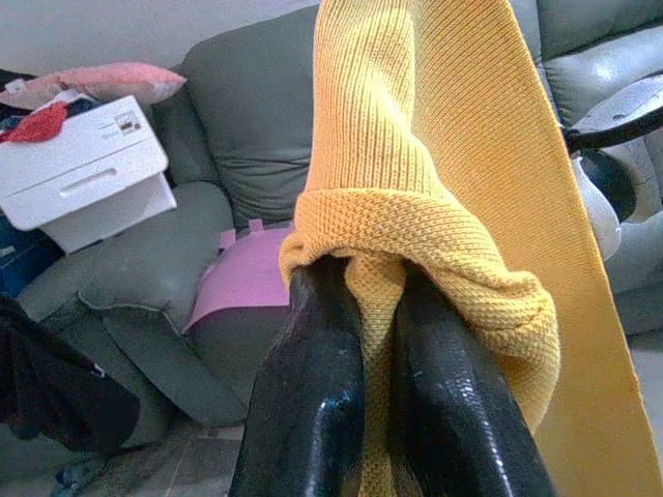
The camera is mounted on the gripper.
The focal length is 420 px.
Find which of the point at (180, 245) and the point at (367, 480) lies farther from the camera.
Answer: the point at (180, 245)
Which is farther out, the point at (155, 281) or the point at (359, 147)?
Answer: the point at (155, 281)
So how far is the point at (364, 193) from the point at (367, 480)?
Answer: approximately 49 millimetres
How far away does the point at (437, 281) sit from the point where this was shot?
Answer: approximately 70 millimetres
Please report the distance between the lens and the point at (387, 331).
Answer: approximately 70 millimetres
